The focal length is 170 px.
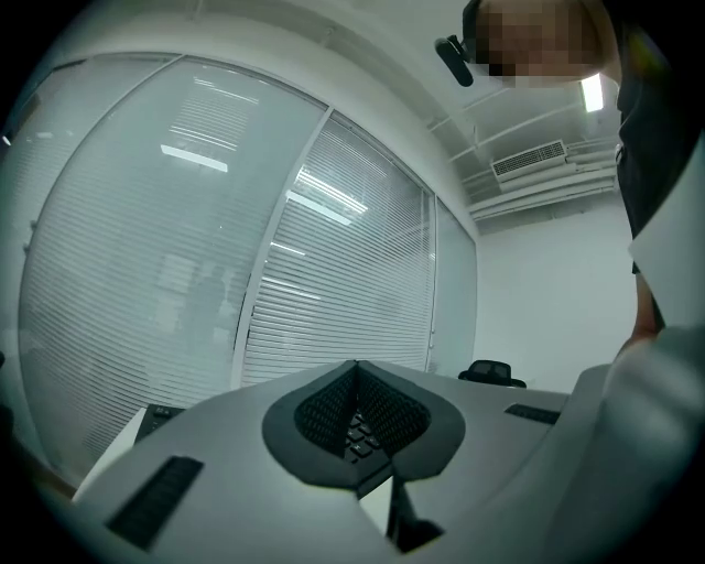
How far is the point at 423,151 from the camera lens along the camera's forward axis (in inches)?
48.50

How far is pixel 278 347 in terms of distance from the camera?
1.664 ft

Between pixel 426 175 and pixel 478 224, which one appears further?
pixel 478 224

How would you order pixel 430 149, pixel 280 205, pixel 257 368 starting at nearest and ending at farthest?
pixel 257 368
pixel 280 205
pixel 430 149

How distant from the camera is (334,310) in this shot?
638 millimetres

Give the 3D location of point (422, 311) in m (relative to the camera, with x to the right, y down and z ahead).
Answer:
(0.424, 0.182, 0.960)

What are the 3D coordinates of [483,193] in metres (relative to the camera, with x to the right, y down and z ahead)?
(1.744, -1.184, 1.736)

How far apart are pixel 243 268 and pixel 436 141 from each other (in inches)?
91.16

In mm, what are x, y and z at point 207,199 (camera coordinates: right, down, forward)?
(-469, -264, 403)

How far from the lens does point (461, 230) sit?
1.486 metres

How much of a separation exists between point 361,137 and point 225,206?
0.894 metres

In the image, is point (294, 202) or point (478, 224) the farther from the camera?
point (478, 224)

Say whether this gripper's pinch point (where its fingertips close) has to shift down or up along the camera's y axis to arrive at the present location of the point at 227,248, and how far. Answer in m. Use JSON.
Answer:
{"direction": "up", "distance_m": 0.157}

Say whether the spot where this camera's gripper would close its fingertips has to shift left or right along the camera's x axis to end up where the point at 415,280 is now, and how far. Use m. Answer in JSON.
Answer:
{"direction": "right", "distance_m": 0.365}

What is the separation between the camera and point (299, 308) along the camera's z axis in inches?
22.15

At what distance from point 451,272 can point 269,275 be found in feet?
4.198

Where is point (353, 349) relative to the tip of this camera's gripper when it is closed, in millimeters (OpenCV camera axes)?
(-7, 234, 557)

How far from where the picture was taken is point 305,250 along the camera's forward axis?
0.595 metres

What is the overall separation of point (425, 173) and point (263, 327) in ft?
5.058

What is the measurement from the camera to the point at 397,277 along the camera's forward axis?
85.5 centimetres

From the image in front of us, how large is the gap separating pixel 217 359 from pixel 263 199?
1.799ft

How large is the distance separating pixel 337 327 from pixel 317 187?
1.918 ft

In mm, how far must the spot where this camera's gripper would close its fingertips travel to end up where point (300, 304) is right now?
497

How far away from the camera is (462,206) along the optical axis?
5.231ft

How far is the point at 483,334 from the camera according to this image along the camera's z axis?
4.800 feet

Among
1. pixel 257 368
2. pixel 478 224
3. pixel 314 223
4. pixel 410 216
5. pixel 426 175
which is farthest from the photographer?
pixel 478 224

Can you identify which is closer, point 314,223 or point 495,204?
point 314,223
